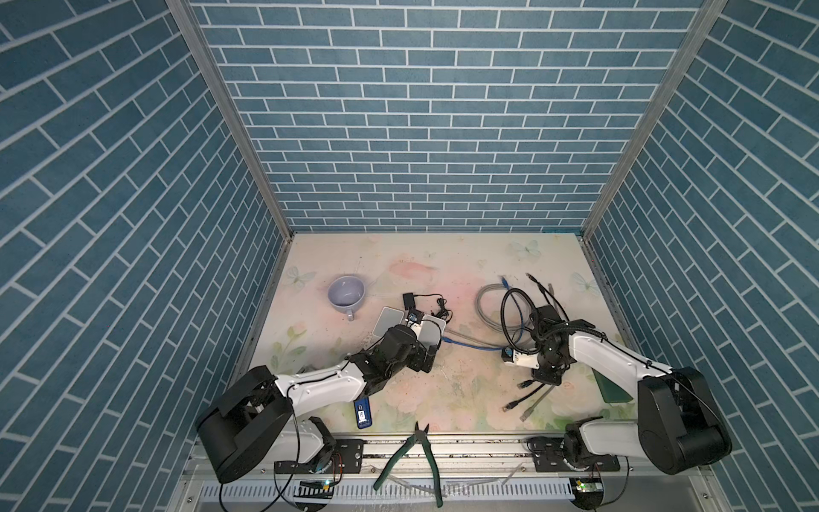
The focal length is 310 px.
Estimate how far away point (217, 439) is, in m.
0.42
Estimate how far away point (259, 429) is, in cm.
42.3
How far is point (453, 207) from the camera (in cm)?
118.8
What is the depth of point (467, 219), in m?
1.23
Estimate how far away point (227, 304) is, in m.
0.89
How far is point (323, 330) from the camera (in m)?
0.98
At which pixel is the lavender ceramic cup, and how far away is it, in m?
(346, 294), 1.034 m
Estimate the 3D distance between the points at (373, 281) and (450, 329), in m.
0.32
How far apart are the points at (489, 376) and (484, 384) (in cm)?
2.9
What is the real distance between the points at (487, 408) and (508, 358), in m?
0.15
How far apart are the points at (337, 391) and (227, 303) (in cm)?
54.1
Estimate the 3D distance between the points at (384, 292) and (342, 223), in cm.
37.8
